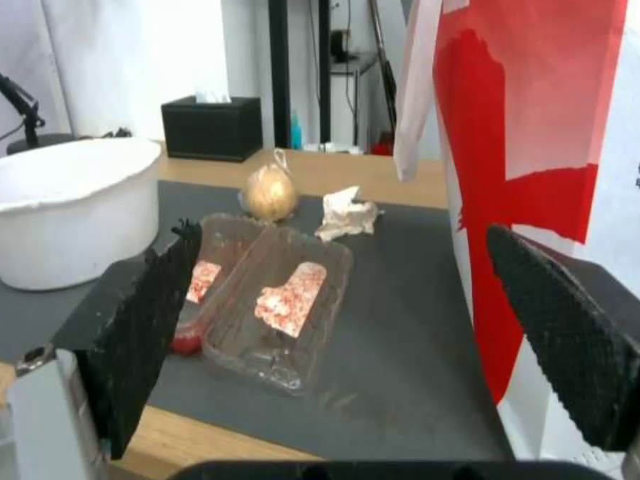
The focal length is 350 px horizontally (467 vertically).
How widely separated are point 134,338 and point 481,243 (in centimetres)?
21.8

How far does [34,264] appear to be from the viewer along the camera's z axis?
392mm

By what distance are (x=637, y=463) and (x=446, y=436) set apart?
8.34 inches

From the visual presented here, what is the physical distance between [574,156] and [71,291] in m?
0.491

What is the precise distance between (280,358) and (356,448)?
10.0cm

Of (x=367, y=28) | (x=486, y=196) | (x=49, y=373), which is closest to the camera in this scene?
(x=49, y=373)

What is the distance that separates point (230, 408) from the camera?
0.293 m

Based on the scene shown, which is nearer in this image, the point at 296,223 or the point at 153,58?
the point at 296,223

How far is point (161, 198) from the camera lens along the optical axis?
645 millimetres

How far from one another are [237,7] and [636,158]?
2.947 ft

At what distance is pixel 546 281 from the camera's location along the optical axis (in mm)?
93

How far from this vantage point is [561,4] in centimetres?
16.7

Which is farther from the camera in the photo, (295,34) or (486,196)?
(295,34)

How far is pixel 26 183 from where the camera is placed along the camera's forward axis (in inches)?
19.50

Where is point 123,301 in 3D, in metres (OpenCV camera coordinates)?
(-0.049, 0.011, 0.087)

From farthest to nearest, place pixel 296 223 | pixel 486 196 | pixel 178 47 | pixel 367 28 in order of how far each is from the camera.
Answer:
1. pixel 367 28
2. pixel 178 47
3. pixel 296 223
4. pixel 486 196

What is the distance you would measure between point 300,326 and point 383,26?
2713 millimetres

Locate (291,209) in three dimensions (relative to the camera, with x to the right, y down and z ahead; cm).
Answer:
(-4.5, -3.7, 55.8)

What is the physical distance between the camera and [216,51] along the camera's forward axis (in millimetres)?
828

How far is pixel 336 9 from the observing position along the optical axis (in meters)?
2.311

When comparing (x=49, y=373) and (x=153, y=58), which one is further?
(x=153, y=58)

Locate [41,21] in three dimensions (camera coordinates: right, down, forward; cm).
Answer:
(-73.9, -43.5, 90.8)

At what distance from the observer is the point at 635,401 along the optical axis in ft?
0.233
